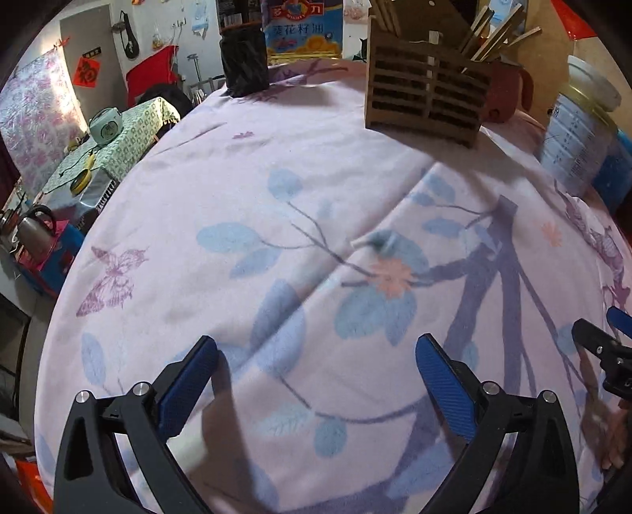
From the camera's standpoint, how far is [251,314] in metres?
0.12

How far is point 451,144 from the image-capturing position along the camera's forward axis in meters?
0.23

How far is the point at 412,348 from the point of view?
113mm

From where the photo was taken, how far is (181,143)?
0.758ft

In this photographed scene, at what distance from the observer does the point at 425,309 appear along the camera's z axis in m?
0.12

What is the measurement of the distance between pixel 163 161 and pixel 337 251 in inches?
8.64

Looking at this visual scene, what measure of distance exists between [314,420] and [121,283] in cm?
15.4

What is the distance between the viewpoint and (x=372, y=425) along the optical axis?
0.304ft

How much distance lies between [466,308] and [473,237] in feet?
0.20

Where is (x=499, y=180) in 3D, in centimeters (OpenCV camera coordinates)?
(19.9, -9.7, 19.8)

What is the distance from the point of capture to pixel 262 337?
0.382 ft

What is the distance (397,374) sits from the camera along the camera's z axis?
106 mm

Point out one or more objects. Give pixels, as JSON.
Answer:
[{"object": "red paper", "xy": [85, 73]}, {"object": "big oil bottle", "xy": [304, 28]}]

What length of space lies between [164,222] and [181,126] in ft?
0.67

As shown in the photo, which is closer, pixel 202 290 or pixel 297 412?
pixel 297 412

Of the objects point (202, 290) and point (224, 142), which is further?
point (224, 142)

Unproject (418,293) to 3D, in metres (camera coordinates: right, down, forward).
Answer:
(0.057, 0.014, 0.129)

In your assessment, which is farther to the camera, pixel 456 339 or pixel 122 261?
pixel 122 261
